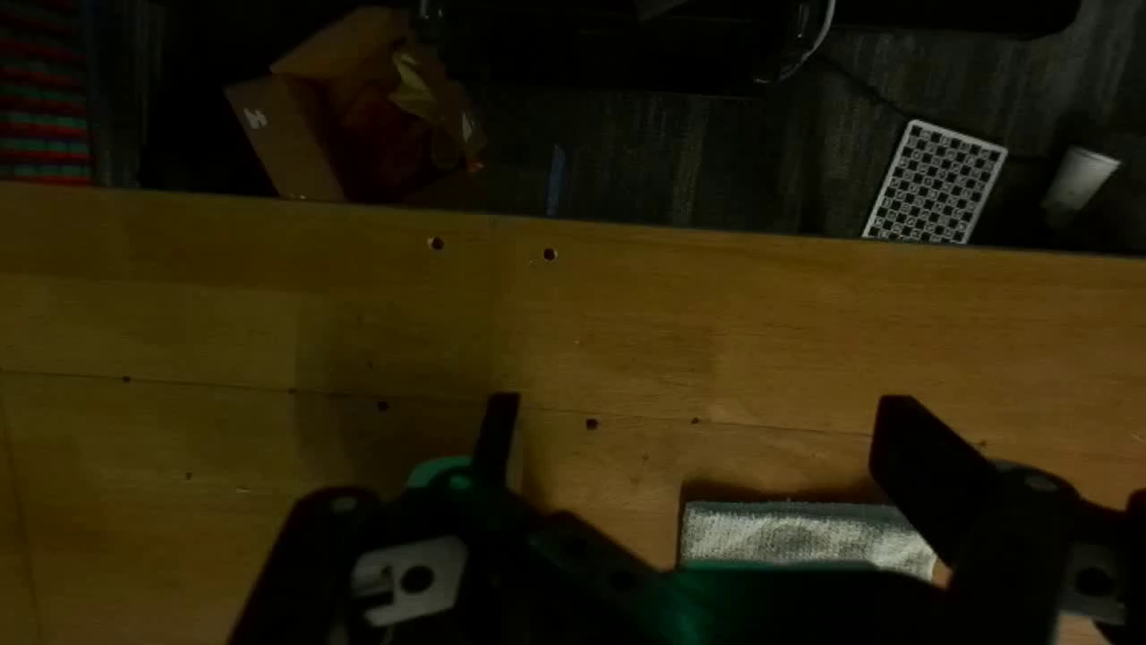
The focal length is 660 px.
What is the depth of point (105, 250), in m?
0.481
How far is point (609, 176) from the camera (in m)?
1.363
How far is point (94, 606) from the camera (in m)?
0.552
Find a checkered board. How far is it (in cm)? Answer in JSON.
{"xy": [945, 164], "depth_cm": 131.1}
